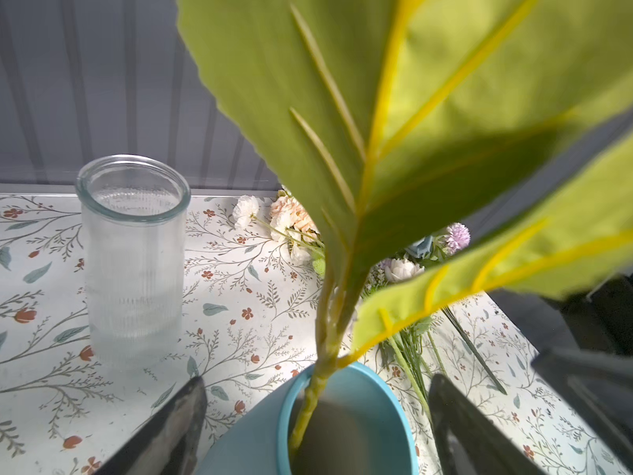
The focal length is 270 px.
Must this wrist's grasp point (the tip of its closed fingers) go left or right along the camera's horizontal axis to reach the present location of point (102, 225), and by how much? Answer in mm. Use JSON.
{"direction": "left", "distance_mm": 137}

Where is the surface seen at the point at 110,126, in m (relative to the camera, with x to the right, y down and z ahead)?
(-0.301, -0.153, 0.390)

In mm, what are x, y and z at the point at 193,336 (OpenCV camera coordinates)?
(-152, 114, 329)

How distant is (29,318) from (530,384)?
0.777 m

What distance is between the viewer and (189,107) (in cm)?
42.2

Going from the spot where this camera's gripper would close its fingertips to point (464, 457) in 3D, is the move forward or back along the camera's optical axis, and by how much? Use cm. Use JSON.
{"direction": "back", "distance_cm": 2.1}

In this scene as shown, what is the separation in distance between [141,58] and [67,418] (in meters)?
0.391

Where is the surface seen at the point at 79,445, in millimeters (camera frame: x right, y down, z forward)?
(-206, 169, 231)

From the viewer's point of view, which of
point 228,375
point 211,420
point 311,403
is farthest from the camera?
point 228,375

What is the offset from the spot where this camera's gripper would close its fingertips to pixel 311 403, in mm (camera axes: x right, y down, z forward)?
(-1, 17, 23)

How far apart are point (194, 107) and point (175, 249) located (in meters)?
0.305

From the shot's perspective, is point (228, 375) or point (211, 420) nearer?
point (211, 420)

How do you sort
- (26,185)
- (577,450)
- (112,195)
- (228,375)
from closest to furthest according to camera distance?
(112,195) < (228,375) < (26,185) < (577,450)

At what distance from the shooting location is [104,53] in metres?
0.333

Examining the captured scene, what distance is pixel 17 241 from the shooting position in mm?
317

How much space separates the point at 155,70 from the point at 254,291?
322 millimetres

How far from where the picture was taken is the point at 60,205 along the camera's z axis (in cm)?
36.8

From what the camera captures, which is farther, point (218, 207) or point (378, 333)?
point (218, 207)

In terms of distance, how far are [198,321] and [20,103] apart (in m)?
0.334

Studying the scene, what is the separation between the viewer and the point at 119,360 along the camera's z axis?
27.6cm

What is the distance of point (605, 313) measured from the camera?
19.3 centimetres

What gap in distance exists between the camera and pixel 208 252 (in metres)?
0.418

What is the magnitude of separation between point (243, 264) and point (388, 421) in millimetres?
336

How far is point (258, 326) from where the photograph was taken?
372 mm

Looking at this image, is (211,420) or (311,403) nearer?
(311,403)

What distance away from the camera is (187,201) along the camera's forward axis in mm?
197

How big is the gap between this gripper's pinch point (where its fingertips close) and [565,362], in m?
0.124
